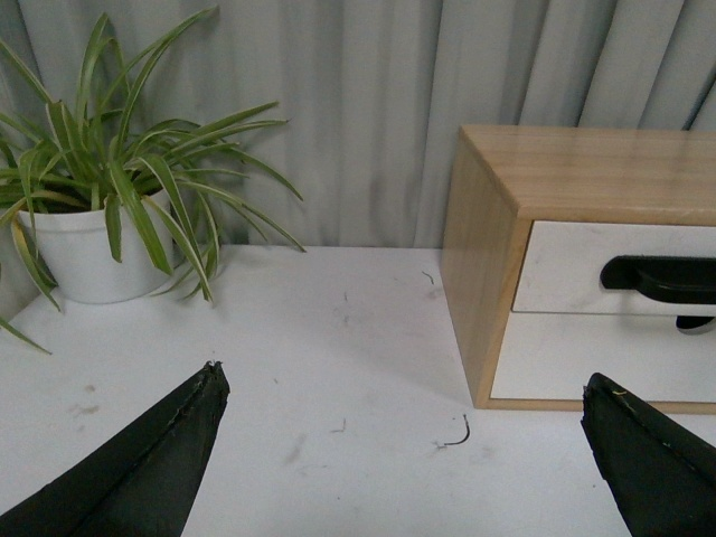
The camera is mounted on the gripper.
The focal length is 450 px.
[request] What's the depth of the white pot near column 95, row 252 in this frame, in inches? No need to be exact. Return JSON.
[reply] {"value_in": 20}
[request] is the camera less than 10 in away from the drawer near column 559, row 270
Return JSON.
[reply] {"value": false}
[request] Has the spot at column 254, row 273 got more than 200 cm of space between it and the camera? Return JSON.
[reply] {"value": false}
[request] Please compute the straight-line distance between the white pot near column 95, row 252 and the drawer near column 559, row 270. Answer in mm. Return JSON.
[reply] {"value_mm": 487}
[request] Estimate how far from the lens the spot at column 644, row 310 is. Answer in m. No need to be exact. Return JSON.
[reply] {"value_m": 0.36}
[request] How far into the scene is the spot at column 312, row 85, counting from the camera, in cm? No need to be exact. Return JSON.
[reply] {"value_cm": 57}
